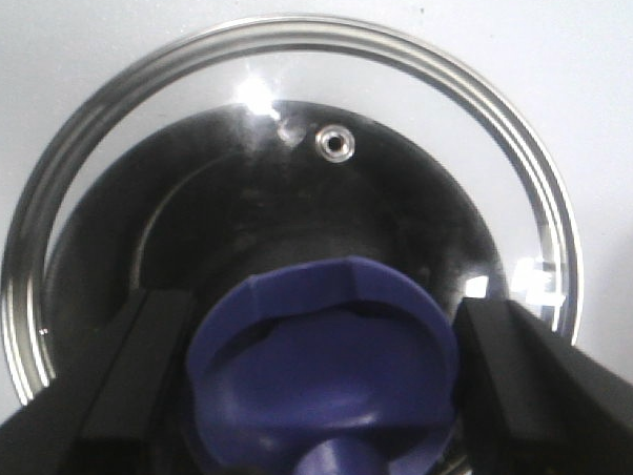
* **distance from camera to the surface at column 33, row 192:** 0.204 m.
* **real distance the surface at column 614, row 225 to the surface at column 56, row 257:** 0.283 m.
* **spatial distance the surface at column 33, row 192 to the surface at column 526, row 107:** 0.243 m.
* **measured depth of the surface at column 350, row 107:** 0.256 m.
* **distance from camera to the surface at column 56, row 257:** 0.199 m.
